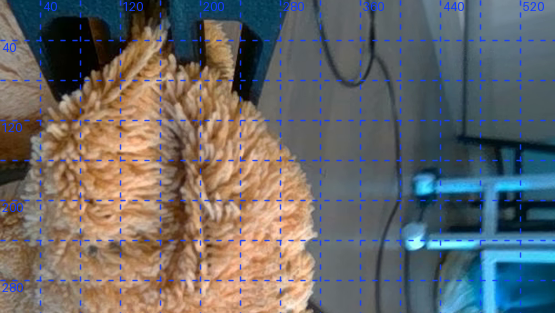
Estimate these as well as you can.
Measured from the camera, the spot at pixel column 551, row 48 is one hundred ninety-eight centimetres away.
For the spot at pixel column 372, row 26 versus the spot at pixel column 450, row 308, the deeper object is the spot at pixel column 450, row 308.
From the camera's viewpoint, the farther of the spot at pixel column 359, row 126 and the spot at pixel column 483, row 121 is the spot at pixel column 483, row 121.
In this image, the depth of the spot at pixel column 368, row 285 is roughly ninety-six centimetres.
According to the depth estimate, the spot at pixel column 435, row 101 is one hundred fifty-eight centimetres from the camera.
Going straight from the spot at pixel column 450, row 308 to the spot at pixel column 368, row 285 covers sixty-four centimetres.
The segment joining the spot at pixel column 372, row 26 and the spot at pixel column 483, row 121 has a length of one hundred eight centimetres.
